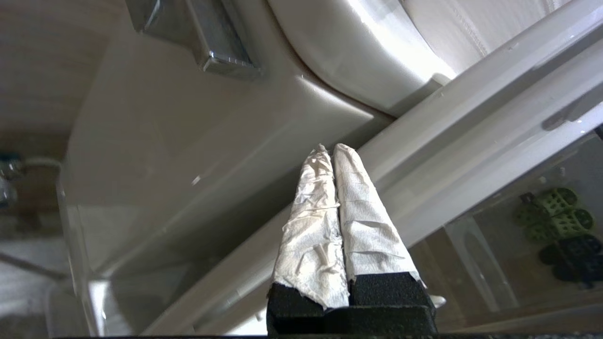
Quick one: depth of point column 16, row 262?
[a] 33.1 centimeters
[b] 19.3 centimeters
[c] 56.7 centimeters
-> c
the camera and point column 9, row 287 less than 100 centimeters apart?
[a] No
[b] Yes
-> b
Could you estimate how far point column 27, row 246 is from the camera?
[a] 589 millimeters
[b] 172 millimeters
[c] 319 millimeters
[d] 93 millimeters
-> a
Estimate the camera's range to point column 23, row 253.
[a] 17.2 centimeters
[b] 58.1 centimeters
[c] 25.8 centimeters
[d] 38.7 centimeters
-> b
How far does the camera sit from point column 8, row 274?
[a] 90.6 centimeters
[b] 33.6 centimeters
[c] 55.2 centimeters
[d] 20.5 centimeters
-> c
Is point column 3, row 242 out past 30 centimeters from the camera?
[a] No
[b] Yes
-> b
